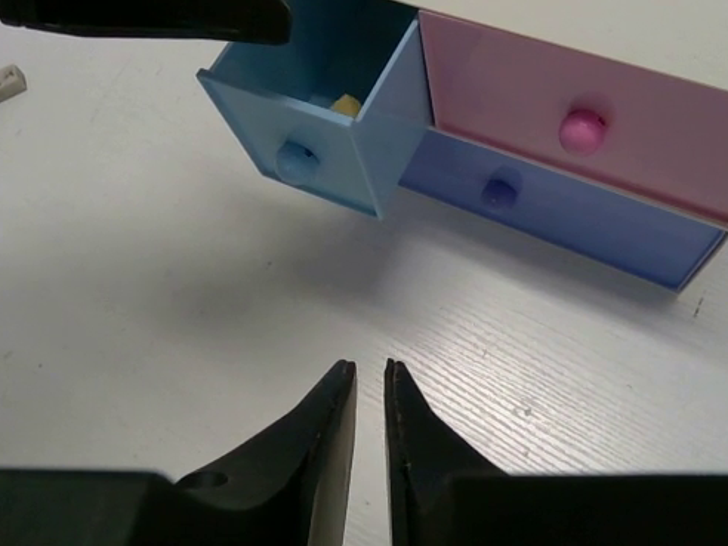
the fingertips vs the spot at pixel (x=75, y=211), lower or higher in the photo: lower
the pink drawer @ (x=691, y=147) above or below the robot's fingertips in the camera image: above
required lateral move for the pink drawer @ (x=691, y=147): right
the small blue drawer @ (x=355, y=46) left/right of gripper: left
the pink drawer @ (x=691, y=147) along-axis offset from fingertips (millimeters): 112
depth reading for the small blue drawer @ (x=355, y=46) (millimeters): 300
